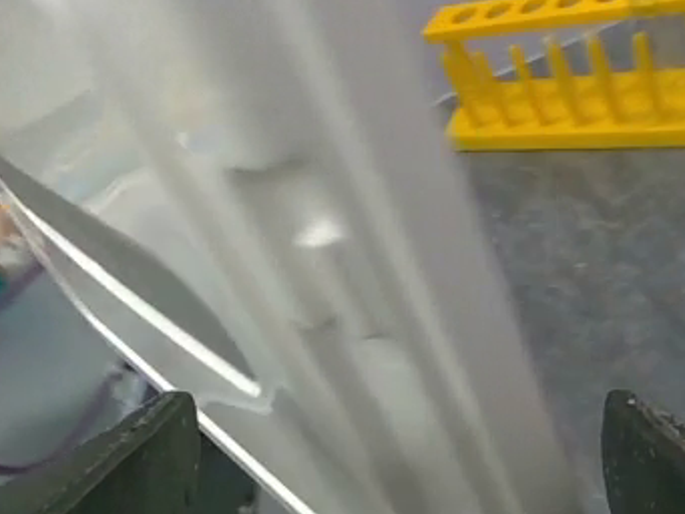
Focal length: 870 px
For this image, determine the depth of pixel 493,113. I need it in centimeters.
Somewhere near 70.6 centimeters.

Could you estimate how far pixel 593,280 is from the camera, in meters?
Maybe 0.535 meters.

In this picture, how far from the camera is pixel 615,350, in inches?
19.1 inches from the camera.

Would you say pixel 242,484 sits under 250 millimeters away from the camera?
No

